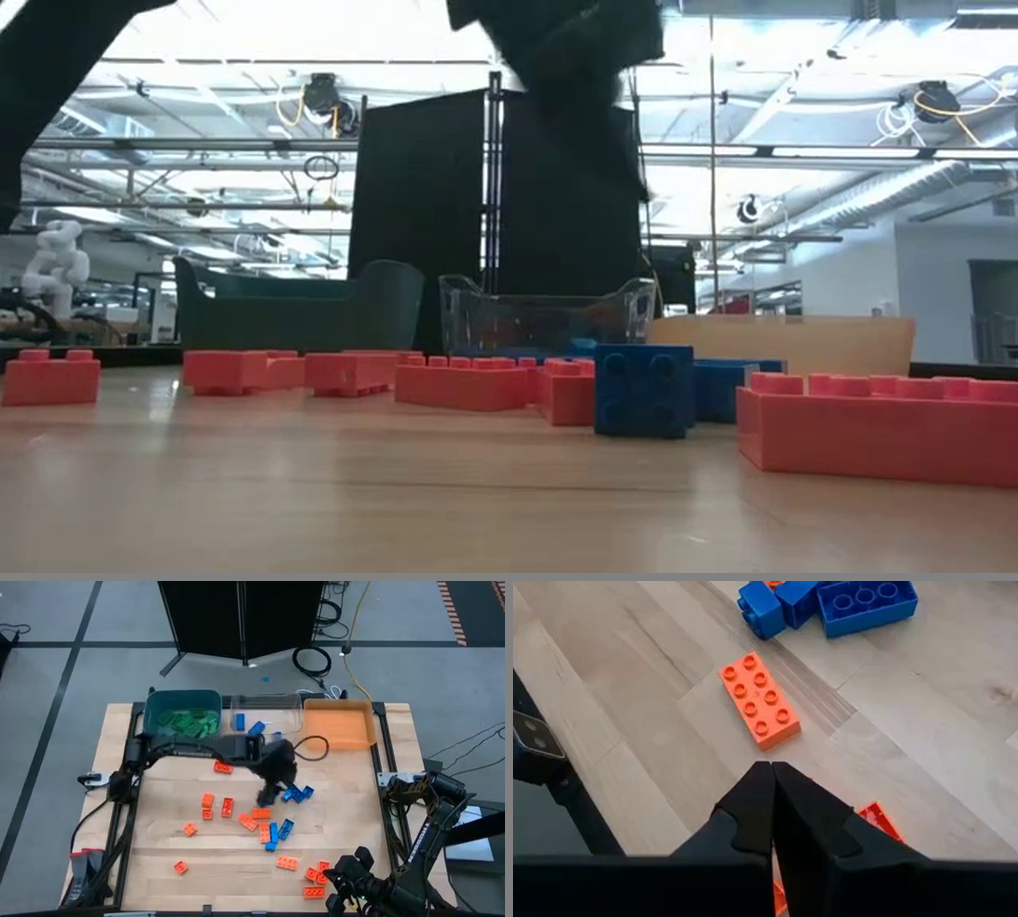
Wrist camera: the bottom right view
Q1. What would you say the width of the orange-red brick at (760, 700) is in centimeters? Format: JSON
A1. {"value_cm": 3.1}

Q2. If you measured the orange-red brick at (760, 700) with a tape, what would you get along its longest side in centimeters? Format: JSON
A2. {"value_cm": 6.5}

